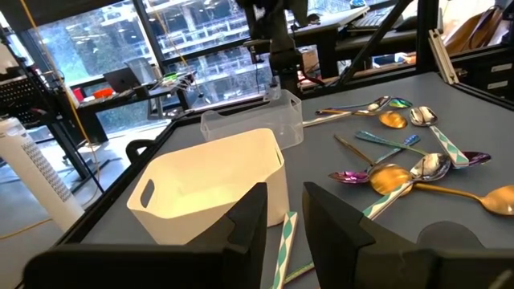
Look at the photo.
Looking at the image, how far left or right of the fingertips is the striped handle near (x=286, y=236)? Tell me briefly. From here, 0.020 meters to the right.
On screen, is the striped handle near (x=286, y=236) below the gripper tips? Yes.
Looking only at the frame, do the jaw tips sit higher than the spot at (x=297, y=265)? Yes.
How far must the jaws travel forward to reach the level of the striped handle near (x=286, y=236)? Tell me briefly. 0.146 meters.
